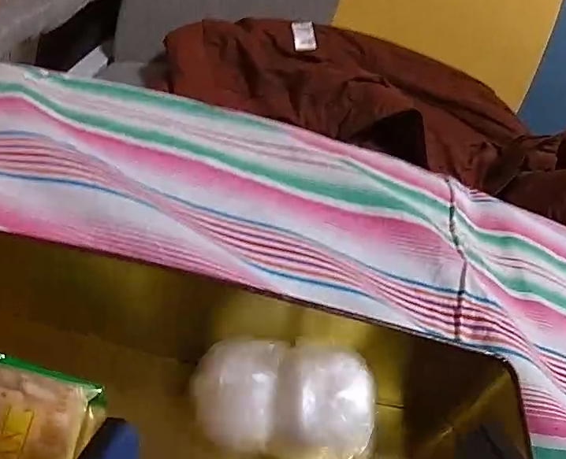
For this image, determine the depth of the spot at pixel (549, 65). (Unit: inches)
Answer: Depth: 29.8 inches.
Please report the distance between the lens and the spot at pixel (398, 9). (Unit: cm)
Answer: About 74.8 centimetres.
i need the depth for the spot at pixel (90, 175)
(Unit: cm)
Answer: Depth: 25.8 centimetres.
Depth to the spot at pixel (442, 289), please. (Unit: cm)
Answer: Roughly 25.8 centimetres from the viewpoint.
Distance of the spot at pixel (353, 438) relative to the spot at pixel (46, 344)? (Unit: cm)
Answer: Estimated: 13.1 centimetres.
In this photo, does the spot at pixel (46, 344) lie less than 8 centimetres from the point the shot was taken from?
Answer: no
